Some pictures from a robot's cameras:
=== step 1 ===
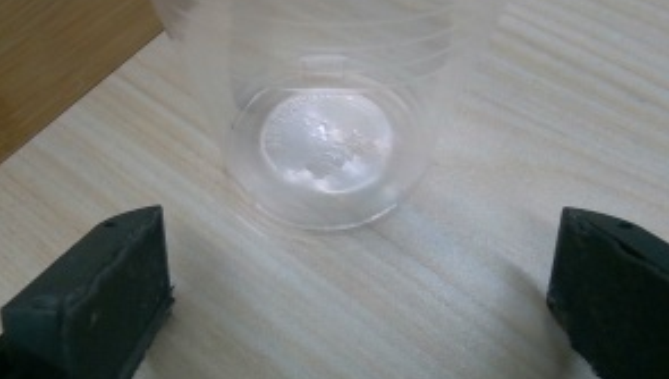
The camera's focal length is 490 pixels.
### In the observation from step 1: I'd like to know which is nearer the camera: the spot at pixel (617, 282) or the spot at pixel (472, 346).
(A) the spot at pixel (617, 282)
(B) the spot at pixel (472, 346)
A

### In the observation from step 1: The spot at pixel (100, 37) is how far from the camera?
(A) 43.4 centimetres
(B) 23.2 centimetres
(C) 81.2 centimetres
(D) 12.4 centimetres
D

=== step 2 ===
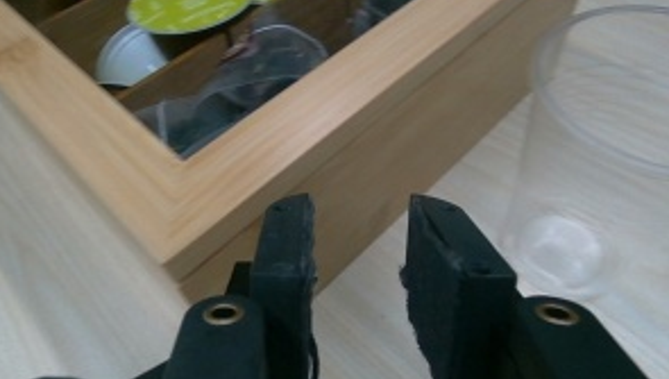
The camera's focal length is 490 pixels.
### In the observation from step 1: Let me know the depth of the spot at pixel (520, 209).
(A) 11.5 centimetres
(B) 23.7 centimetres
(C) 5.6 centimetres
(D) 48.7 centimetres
A

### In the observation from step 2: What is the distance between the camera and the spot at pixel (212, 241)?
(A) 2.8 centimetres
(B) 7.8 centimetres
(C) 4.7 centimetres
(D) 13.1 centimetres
D

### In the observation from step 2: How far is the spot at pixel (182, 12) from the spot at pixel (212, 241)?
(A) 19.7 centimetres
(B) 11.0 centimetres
B

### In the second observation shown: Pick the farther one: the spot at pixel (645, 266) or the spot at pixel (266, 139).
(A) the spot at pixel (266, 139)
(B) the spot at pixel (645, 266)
B

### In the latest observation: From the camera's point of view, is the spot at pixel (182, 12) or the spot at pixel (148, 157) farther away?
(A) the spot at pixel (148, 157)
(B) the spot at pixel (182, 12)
B

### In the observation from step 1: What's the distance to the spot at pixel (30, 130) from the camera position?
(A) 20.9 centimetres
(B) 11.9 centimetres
B

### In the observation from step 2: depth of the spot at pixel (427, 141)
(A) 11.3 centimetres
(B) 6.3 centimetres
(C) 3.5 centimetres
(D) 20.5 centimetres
D

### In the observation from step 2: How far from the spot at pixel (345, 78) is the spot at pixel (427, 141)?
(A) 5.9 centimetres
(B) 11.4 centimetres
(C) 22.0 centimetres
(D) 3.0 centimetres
A

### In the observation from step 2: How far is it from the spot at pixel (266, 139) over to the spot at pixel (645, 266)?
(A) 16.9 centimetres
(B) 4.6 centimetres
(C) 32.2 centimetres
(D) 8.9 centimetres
A

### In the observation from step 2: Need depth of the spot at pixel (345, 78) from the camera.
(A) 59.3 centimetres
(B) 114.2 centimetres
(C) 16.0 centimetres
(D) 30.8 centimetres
C

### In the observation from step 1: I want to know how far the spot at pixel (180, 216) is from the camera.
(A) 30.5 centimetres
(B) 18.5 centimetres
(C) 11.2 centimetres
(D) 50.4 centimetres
C

